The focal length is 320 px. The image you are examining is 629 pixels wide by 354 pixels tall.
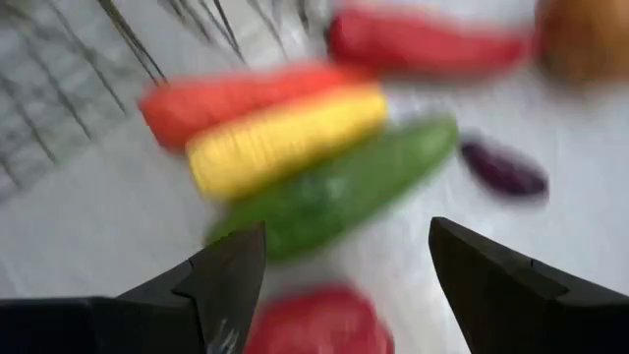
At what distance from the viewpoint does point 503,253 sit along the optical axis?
0.077 meters

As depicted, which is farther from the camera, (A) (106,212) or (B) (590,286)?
(A) (106,212)

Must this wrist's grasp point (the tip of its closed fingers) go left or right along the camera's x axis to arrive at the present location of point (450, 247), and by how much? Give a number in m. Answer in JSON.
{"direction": "right", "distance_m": 0.027}

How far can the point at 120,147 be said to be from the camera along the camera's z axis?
8.67 inches

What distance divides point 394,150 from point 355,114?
1.28 inches

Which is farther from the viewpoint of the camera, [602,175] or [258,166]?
[602,175]

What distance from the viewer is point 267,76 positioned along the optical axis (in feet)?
0.650

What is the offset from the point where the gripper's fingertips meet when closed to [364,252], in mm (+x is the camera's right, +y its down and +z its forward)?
(20, 30, 101)

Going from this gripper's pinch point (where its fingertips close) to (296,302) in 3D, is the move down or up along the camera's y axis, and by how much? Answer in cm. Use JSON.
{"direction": "down", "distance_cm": 4.9}

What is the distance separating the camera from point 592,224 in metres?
0.207

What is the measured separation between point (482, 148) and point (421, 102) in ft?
0.167

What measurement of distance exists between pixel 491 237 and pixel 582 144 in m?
0.089

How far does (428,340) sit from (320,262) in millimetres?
86

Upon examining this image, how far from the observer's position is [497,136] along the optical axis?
214mm

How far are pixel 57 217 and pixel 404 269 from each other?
240mm

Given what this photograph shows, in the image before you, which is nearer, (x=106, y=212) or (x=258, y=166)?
(x=258, y=166)

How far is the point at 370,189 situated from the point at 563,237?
0.462 ft

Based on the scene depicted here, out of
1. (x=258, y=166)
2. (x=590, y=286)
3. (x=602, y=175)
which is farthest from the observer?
(x=602, y=175)

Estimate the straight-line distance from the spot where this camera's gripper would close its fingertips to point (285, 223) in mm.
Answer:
72

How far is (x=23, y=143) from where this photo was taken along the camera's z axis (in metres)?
0.220

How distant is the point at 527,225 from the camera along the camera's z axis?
208 mm

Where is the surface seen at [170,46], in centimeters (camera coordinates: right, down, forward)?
(-10.6, -9.4, 22.5)

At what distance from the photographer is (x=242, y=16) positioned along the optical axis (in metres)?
0.226

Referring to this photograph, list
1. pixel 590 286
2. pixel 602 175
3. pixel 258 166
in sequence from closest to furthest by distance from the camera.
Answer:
pixel 590 286 → pixel 258 166 → pixel 602 175

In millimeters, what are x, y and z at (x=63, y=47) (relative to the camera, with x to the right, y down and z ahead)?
(-184, -94, 226)

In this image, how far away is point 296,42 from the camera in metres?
0.224

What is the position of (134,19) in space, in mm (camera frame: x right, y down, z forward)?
(-133, -115, 227)
